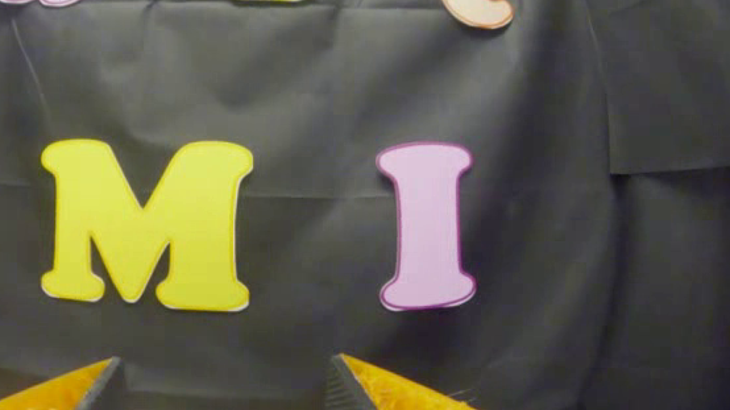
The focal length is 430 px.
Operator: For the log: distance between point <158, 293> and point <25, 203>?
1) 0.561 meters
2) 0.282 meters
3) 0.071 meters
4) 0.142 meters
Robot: 2) 0.282 meters
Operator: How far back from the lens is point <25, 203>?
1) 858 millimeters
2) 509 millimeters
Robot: 2) 509 millimeters
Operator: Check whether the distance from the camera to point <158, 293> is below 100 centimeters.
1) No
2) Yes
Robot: 2) Yes
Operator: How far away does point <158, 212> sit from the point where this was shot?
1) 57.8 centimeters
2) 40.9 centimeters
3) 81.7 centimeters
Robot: 1) 57.8 centimeters
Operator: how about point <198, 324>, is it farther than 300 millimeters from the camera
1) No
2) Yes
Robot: 2) Yes
